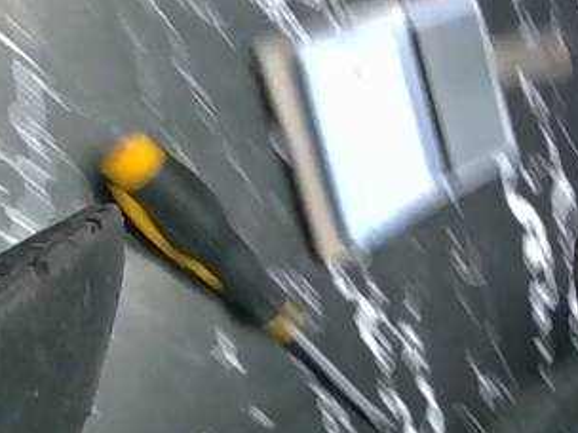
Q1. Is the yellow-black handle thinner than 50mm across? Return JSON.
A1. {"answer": true}

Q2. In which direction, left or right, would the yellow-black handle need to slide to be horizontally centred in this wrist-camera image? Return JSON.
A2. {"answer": "right"}

